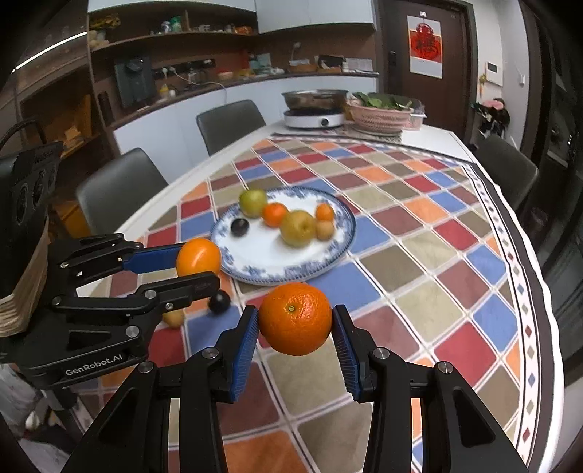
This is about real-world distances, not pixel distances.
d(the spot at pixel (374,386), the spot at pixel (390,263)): 23 cm.
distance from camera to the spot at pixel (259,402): 17 cm.
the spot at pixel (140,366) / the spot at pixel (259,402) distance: 15 cm.
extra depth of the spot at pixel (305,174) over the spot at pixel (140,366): 41 cm.
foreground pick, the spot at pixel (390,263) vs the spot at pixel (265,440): The spot at pixel (265,440).
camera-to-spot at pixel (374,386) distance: 6 cm.
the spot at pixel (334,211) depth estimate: 35 cm.
